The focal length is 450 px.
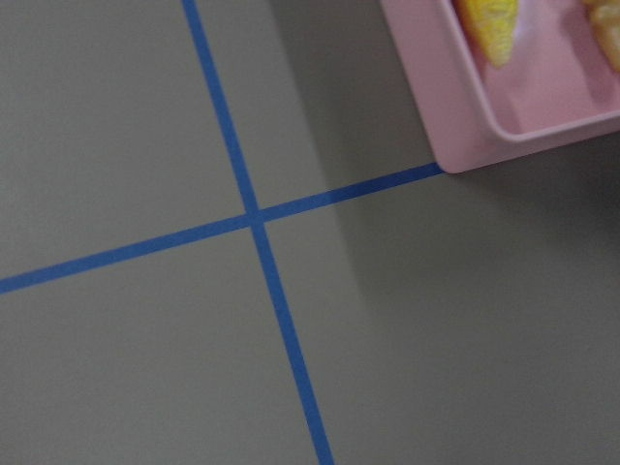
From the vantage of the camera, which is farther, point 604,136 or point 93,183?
point 604,136

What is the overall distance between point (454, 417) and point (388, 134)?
0.689ft

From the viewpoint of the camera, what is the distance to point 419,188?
13.27 inches

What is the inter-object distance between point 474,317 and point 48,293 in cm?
30.0

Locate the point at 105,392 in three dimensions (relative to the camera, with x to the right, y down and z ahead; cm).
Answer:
(-13.9, 10.7, 30.4)

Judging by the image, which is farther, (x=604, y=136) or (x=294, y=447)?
(x=604, y=136)

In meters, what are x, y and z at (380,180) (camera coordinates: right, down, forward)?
(0.052, -0.041, 0.336)

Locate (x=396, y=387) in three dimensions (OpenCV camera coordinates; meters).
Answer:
(0.060, 0.107, 0.316)

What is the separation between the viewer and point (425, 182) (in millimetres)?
338

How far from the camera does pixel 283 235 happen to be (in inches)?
12.82

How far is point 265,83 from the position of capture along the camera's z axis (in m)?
0.340

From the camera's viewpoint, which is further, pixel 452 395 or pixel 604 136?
pixel 604 136

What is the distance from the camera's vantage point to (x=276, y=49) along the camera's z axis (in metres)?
0.344

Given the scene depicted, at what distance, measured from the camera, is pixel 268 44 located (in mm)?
344

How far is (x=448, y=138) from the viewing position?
0.984 ft

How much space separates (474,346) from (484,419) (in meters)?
0.051

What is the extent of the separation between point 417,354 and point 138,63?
29.5 centimetres

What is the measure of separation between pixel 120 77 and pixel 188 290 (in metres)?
0.165

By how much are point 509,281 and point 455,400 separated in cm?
9.4

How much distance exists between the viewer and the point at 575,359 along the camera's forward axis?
32.7 cm

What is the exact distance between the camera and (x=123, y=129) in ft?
1.078
